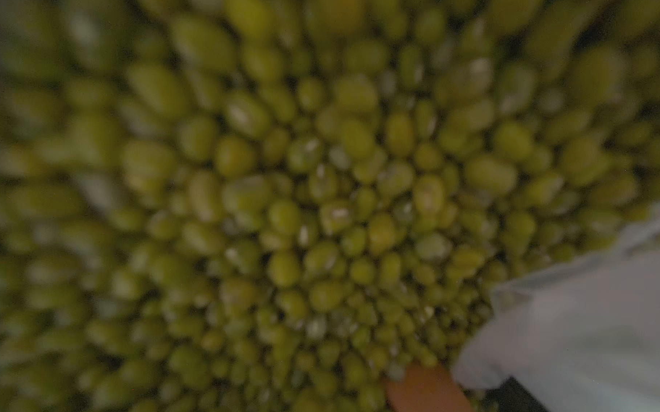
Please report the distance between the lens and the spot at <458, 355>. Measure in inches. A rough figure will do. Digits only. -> 3
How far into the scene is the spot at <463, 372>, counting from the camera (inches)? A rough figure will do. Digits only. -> 3
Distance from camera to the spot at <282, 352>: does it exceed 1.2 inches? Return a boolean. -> True
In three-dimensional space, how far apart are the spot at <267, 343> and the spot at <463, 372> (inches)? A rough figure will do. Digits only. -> 2
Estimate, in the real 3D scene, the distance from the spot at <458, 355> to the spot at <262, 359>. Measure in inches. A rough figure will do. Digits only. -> 2
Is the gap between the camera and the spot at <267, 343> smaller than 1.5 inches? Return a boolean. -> False
